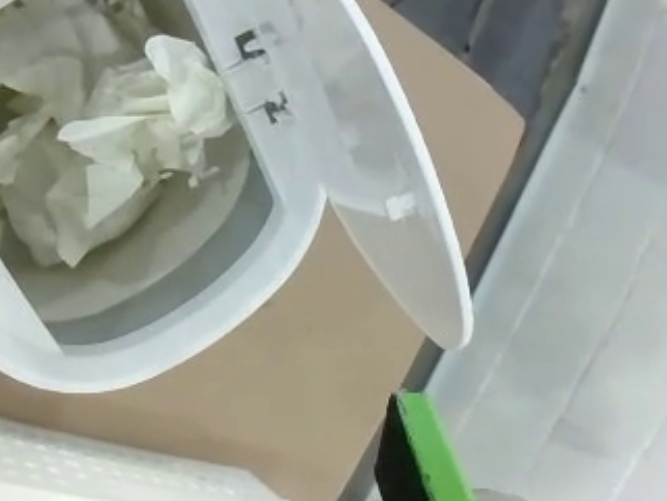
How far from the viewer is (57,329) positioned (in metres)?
0.24

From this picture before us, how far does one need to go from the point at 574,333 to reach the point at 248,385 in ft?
4.08

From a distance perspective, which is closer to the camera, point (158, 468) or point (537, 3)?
point (158, 468)

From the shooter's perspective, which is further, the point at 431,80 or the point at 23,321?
the point at 431,80

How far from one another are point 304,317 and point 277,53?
0.23 metres

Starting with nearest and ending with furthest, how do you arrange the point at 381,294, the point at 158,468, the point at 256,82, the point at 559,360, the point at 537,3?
the point at 256,82
the point at 158,468
the point at 381,294
the point at 559,360
the point at 537,3

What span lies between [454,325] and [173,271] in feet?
0.44

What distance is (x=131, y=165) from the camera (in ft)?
0.78

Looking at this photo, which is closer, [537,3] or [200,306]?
[200,306]

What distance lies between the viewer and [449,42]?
156.4 centimetres

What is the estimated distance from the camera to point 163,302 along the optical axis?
0.25 m

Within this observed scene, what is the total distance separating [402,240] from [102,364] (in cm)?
11.5

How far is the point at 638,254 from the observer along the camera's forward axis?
4.866ft

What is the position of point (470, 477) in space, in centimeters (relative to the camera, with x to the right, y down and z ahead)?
(30.6, 49.0, 158.5)

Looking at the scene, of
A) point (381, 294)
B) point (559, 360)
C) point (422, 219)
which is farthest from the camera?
point (559, 360)

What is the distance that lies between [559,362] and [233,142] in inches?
55.07

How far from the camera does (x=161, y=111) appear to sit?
9.18 inches

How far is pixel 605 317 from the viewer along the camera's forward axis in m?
1.49

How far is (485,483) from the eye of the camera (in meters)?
1.55

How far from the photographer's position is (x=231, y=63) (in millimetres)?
228

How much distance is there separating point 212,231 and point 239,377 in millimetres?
174

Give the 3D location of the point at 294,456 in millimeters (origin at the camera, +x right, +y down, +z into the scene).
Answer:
(-23, 129, 461)

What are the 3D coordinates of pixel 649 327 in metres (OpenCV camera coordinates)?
(0.629, 0.152, 1.411)
